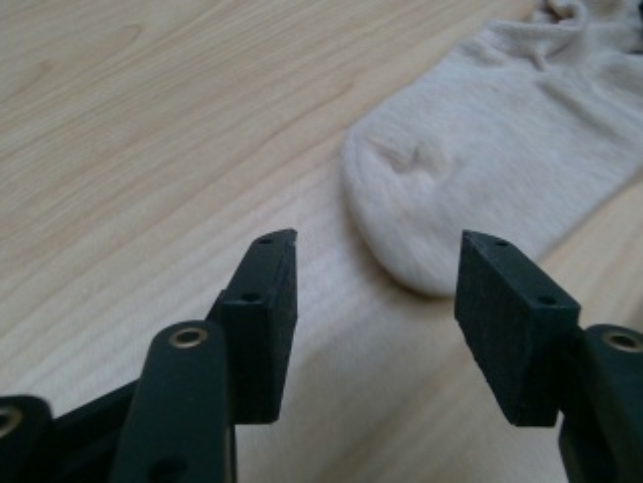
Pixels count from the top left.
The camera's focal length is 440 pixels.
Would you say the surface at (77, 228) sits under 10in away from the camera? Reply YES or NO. YES.
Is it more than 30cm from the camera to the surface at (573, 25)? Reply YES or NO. NO.
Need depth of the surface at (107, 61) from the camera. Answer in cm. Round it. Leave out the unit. 19
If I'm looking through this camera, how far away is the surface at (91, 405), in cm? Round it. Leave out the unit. 7
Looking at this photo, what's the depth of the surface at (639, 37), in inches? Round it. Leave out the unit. 7
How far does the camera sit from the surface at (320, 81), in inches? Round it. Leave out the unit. 7
